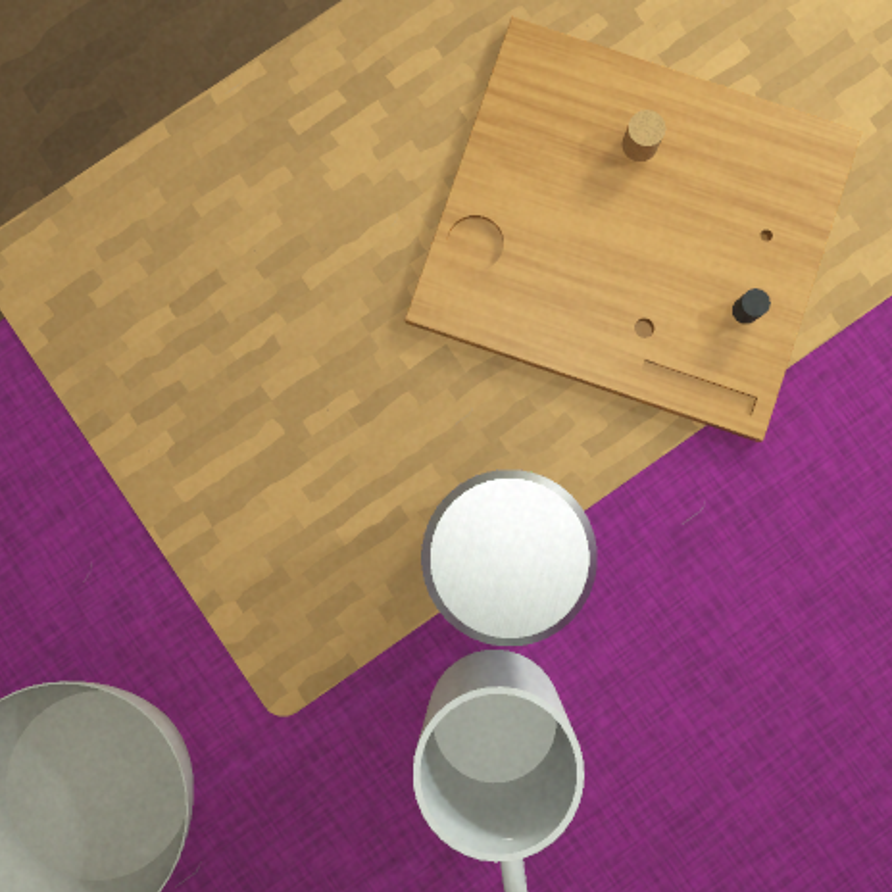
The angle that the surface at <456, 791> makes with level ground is 90°.
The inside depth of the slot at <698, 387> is 0.3cm.
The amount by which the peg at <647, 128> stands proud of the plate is 1.9cm.
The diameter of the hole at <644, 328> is 1.1cm.
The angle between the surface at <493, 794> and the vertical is 0°.
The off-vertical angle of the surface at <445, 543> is 90°.
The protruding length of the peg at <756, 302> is 1.7cm.
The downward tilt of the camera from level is 85°.
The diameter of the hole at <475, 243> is 3.2cm.
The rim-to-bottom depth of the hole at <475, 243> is 0.4cm.
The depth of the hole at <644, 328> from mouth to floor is 0.7cm.
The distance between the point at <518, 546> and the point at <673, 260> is 20.5cm.
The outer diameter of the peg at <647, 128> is 2.0cm.
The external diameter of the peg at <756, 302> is 1.5cm.
